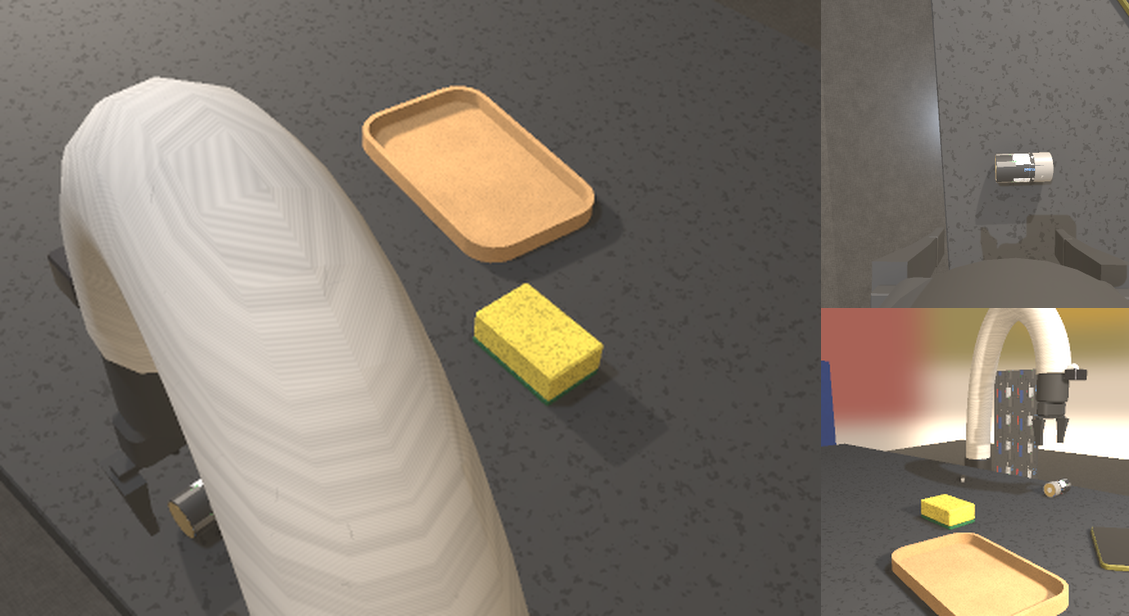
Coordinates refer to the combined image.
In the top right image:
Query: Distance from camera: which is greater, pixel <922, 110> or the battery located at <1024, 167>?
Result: Pixel <922, 110>.
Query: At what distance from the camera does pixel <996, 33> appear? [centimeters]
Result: Around 25.3 centimeters.
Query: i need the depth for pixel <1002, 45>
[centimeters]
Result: Around 25.2 centimeters.
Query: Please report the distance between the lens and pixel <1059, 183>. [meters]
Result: Around 0.245 meters.
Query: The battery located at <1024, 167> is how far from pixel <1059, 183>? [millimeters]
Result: Around 62 millimeters.
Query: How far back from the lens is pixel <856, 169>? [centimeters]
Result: Around 100.6 centimeters.
